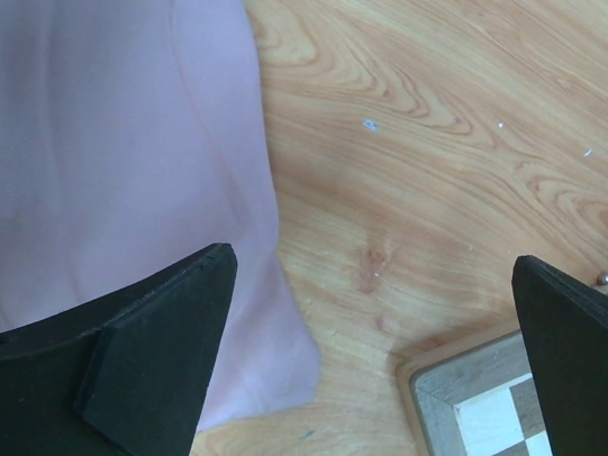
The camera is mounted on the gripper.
Right now, the soft pink cloth near (x=79, y=160) is 12.0cm from the gripper tips.
The picture puts the board near (x=469, y=393) at a depth of 25.4cm.
Seen from the wrist camera, the board near (x=469, y=393) is offset from the fingertips by 5.1cm right.
